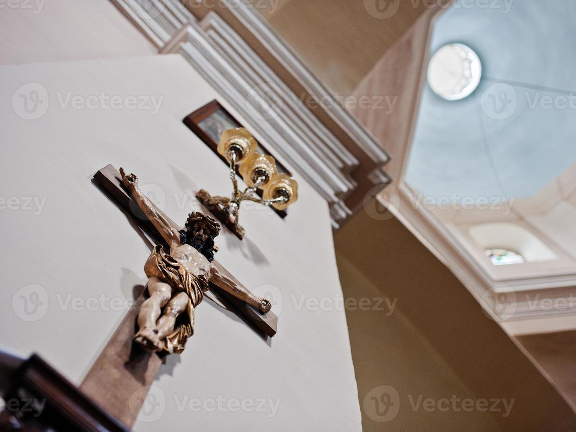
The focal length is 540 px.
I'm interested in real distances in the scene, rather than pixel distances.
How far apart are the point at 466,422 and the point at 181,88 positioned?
474 centimetres

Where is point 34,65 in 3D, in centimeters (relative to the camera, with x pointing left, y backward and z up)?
(130, -280, 77)

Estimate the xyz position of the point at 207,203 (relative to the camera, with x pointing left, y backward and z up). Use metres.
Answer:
(0.46, -3.08, 0.07)

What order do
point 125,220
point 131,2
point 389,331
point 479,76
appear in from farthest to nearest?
point 479,76, point 389,331, point 131,2, point 125,220

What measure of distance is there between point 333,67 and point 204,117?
3710 millimetres

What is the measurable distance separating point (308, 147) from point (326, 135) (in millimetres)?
300

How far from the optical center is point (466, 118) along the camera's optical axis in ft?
36.5

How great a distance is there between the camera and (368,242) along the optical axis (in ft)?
21.0

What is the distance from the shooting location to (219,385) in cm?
219

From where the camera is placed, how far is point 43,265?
6.24ft

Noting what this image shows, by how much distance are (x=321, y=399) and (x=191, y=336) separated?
83 cm

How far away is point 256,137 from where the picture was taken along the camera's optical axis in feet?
14.7

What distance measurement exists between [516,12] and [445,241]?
5.73 m

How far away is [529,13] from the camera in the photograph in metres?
10.1

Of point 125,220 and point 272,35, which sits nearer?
point 125,220

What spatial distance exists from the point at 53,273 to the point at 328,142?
3658 mm

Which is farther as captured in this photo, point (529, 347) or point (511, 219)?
point (511, 219)

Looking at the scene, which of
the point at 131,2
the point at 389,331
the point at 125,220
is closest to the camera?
the point at 125,220

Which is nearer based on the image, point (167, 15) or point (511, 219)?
point (167, 15)

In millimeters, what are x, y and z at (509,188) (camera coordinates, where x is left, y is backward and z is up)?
(-4098, -9991, 501)

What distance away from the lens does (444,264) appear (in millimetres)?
6237

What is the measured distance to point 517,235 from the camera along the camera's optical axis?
29.7ft

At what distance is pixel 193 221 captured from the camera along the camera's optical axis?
2295 millimetres
